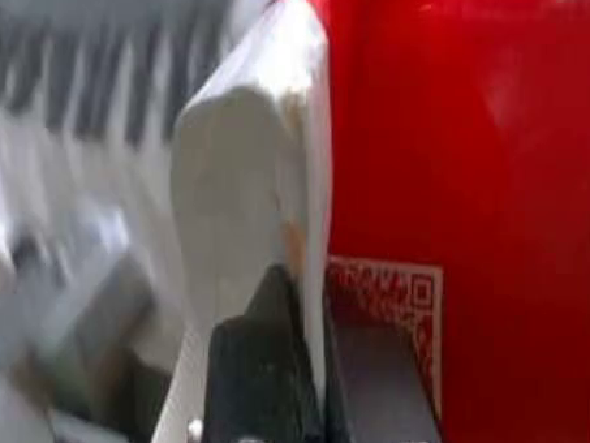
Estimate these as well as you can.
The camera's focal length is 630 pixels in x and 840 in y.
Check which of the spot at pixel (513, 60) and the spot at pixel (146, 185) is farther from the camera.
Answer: the spot at pixel (146, 185)
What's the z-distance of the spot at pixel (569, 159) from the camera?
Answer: around 138 mm
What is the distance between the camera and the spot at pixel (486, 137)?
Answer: around 144 mm
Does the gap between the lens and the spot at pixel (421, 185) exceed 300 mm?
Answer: nope
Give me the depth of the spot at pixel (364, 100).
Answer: around 152 mm
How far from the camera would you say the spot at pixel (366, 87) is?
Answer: around 152 mm
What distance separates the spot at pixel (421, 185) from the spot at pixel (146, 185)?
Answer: around 432 mm
